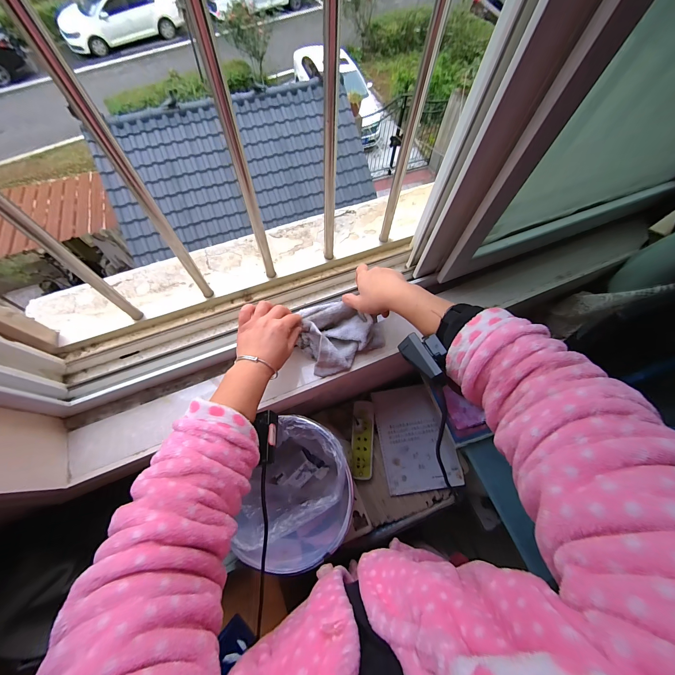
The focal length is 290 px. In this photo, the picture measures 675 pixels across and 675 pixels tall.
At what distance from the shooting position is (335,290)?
56.7cm

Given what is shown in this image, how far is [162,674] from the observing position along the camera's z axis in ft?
0.595

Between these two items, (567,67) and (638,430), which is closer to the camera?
(638,430)

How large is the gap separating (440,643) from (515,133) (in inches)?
18.14

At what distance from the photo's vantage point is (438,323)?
1.151 feet

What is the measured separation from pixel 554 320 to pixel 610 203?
10.35 inches

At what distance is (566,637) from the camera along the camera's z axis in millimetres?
143

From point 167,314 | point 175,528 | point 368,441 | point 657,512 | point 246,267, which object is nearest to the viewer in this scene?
point 657,512

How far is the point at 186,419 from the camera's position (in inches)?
12.39

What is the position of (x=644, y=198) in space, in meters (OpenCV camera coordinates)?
(0.697, -0.316, 0.656)

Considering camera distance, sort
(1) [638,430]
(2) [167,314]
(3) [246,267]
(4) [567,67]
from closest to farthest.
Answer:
(1) [638,430], (4) [567,67], (2) [167,314], (3) [246,267]

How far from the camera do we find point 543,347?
0.268 metres

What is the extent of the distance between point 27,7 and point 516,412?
504 millimetres

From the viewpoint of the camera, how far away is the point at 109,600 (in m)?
0.205

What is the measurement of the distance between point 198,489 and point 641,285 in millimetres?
899

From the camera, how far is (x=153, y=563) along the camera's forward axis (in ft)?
0.735

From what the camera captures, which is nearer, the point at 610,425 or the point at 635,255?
the point at 610,425

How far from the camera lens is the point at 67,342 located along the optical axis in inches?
20.86

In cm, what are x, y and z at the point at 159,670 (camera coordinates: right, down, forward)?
(-11.2, 20.9, 18.2)

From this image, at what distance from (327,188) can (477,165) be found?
21.6 cm

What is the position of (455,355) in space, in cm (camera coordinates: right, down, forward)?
(13.1, 2.0, 32.0)

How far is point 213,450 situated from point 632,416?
358 mm
